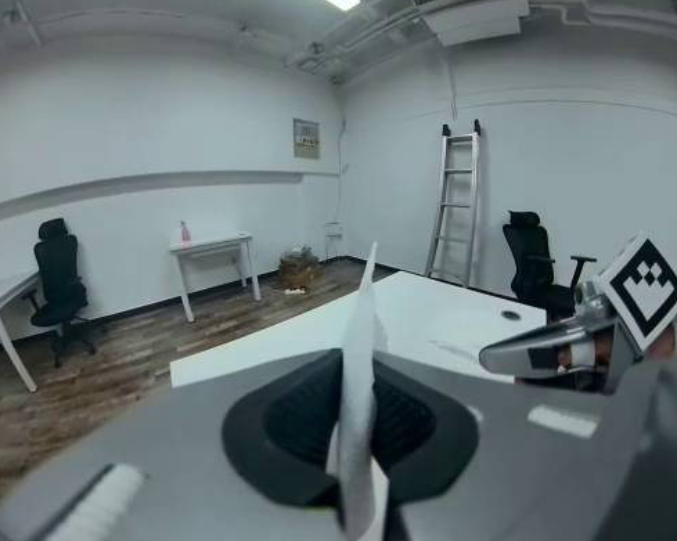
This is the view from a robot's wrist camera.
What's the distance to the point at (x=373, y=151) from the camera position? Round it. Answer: Roughly 242 centimetres.
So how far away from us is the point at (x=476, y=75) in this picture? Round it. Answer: Roughly 130 centimetres.
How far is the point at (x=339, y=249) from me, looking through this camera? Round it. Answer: Roughly 326 centimetres.
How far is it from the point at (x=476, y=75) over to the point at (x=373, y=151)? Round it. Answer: Roughly 150 centimetres.
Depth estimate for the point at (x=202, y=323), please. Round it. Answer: Roughly 170 centimetres.
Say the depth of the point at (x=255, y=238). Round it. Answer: Roughly 241 centimetres.
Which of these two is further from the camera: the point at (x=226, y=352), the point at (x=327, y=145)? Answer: The point at (x=327, y=145).
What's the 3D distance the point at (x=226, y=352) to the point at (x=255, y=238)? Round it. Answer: Roughly 219 centimetres.
